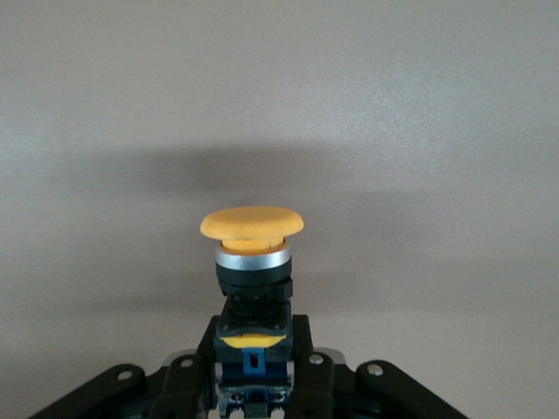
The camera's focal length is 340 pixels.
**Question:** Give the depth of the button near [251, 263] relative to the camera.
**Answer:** Roughly 12.6 centimetres.

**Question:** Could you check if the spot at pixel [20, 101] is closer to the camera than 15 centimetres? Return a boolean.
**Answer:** false

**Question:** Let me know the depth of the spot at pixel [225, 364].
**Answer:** About 12.6 centimetres.

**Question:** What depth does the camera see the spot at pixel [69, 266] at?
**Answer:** It's 22.2 centimetres away.

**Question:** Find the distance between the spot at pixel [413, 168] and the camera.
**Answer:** Depth: 19.8 centimetres.

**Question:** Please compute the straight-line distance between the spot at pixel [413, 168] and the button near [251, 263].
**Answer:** Looks like 12.2 centimetres.

